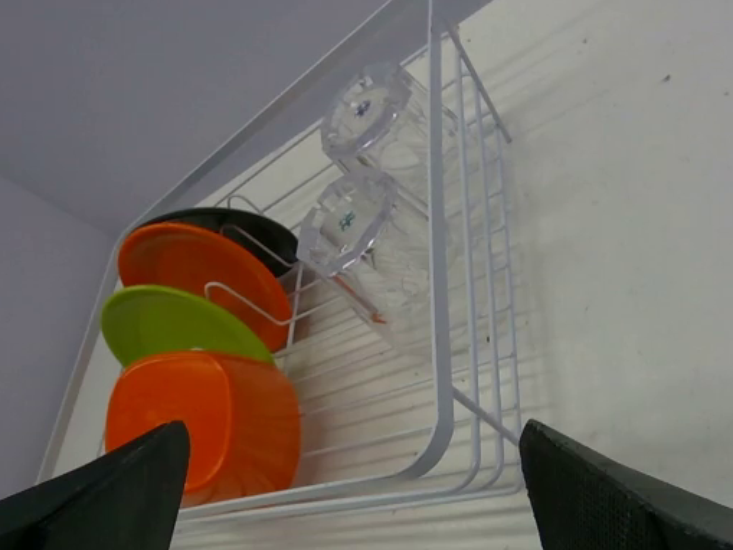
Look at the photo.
Operator: which is farther from the gripper fingertips, the orange cup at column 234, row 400 or the dish rack at column 403, row 429? Return JSON.
Robot: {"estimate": "dish rack"}
Operator: Determine if the green plate at column 147, row 320 sits right or left of the dish rack at column 403, row 429 in the picture. Return JSON.
Robot: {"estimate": "left"}
Operator: Where is the black plate at column 255, row 226 relative to the dish rack at column 403, row 429 in the image, left or right? Return JSON.
Robot: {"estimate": "left"}
Operator: Which way — left or right — should the gripper slide to line up with the orange plate at column 176, row 255? Return JSON.
Robot: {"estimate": "left"}
Operator: The black plate at column 255, row 226 doesn't move. Which direction in the frame, up or down, does the green plate at column 147, row 320 have to travel to reach it? Return JSON.
Robot: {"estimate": "up"}
